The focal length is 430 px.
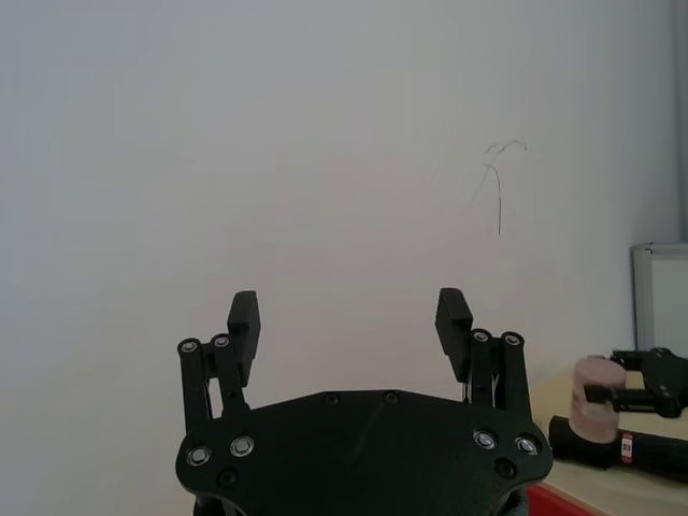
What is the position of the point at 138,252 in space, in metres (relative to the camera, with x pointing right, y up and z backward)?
(-0.194, 0.010, -0.396)

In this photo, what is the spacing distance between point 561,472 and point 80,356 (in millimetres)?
574

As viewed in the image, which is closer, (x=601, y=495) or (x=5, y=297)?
(x=5, y=297)

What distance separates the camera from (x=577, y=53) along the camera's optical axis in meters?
0.776

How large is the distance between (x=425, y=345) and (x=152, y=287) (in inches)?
14.18

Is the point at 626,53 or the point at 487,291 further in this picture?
the point at 626,53

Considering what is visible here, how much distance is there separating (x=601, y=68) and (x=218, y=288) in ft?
2.771

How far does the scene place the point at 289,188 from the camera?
47.5 cm

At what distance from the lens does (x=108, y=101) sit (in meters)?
0.375

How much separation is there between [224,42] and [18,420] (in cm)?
39.6

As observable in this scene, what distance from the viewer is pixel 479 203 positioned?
648 millimetres

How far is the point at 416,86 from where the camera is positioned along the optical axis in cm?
57.2

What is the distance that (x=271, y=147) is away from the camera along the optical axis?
46.2cm

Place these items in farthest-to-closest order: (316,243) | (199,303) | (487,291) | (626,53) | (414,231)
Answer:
(626,53), (487,291), (414,231), (316,243), (199,303)

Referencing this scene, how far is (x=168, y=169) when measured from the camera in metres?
0.406

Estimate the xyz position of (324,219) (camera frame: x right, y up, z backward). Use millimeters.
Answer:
(-24, 51, -501)

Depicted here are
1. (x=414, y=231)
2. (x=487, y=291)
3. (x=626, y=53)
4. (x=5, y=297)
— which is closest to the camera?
(x=5, y=297)

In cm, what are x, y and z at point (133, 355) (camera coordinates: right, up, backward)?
(-19.9, -8.7, -39.8)

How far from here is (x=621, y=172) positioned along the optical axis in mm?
881

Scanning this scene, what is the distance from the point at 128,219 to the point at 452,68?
1.571ft

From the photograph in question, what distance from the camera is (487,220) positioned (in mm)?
658

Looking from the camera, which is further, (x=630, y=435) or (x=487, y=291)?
(x=487, y=291)

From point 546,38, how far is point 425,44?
0.294 m
